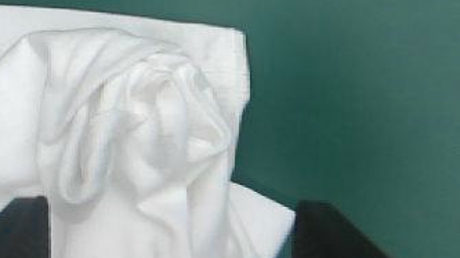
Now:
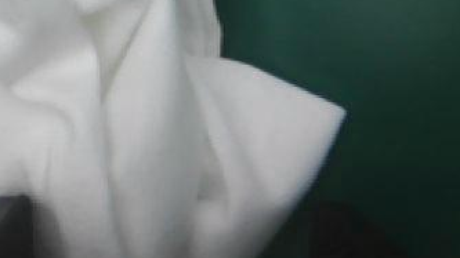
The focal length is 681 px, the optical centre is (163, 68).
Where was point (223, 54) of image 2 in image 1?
[230, 185]
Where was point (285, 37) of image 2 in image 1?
[268, 179]
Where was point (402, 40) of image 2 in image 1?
[331, 187]
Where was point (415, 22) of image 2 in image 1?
[338, 179]
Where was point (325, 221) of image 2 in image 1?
on the gripper
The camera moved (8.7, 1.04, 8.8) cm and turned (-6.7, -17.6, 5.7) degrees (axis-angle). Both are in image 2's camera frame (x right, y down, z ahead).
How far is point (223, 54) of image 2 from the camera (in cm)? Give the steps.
Same point in image 1: (230, 185)
Lens distortion: small
With the camera's turn undone = (230, 185) rotated by (6.7, 17.6, -5.7) degrees = (461, 91)
Shift in x = 461 − 223 = 238 px
Pixels from centre = 461 − 163 = 298 px
Depth = (focal length × move right − pixels from centre × move ahead) ÷ shift = (681 × 8.7 − 298 × 8.8) ÷ 238 = (5924.7 − 2622.4) ÷ 238 = 3302.3 ÷ 238 = 13.9 cm
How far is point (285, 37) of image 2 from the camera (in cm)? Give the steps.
Same point in image 1: (268, 179)
Lens distortion: small
With the camera's turn undone = (268, 179) rotated by (6.7, 17.6, -5.7) degrees = (506, 82)
Shift in x = 506 − 285 = 221 px
Pixels from centre = 506 − 163 = 343 px
Depth = (focal length × move right − pixels from centre × move ahead) ÷ shift = (681 × 8.7 − 343 × 8.8) ÷ 221 = (5924.7 − 3018.4) ÷ 221 = 2906.3 ÷ 221 = 13.2 cm
